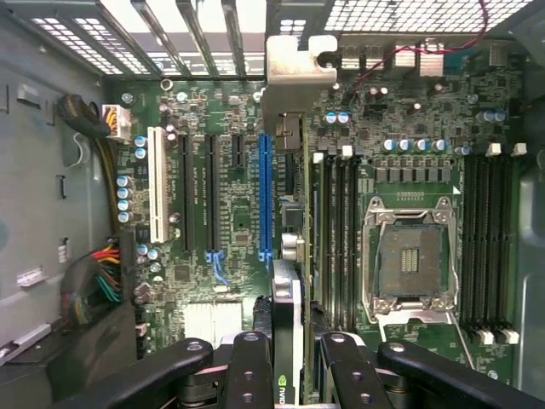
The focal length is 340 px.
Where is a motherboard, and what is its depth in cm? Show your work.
Pixel: (400, 179)
Edges: (135, 239), (515, 219)
Span in the image = √((515 - 135)² + (239 - 219)²) = 381 px
Physical span ≈ 30.5 cm
Distance = focal length · physical span / span in the image = 340 · 30.5 / 381 = 27.2 cm
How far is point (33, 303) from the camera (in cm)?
17.5
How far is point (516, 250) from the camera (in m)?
0.27
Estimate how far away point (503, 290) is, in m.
0.27
